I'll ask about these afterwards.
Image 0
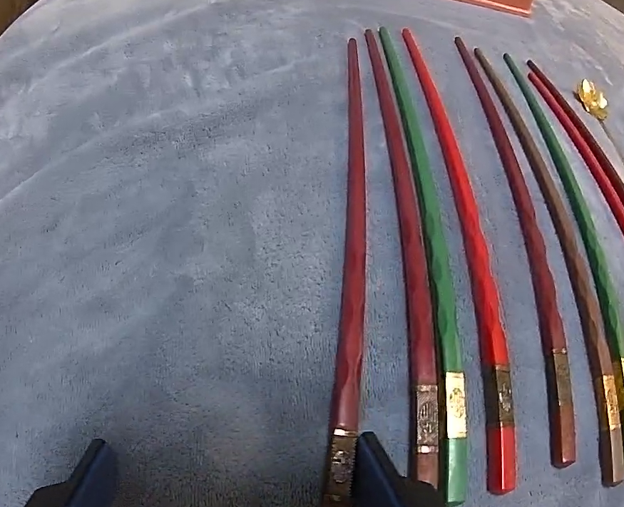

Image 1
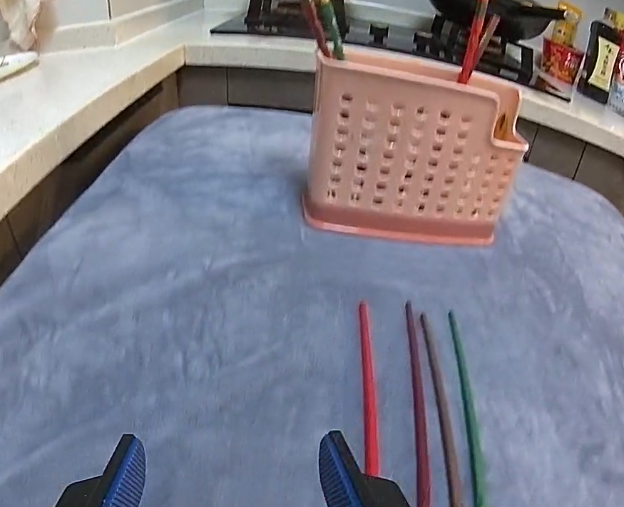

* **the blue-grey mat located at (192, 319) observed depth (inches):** 10.9
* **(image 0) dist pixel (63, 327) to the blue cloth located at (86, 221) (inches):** 1.6
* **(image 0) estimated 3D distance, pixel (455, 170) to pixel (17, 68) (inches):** 9.2
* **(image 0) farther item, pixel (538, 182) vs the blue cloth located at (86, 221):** pixel (538, 182)
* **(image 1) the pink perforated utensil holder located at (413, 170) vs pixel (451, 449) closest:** pixel (451, 449)
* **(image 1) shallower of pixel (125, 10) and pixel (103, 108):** pixel (103, 108)
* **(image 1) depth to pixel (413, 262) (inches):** 14.2
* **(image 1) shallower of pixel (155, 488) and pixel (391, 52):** pixel (155, 488)
